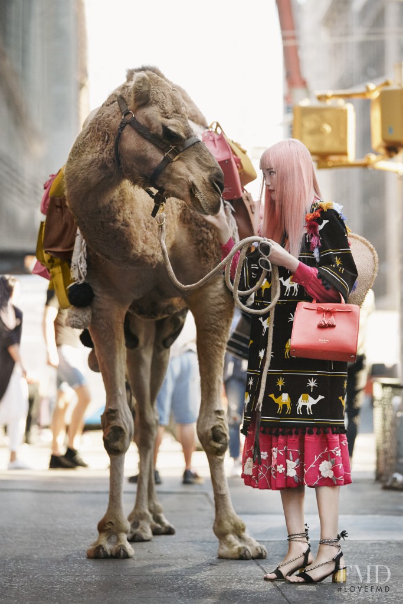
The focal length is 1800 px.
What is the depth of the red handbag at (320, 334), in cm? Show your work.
Endpoints: (291, 330), (358, 330)
Real span ≈ 29.2 cm
Span in the image = 358 - 291 = 67 px
Depth = focal length * real span / span in the image = 1800 * 29.2 / 67 = 784.5 cm
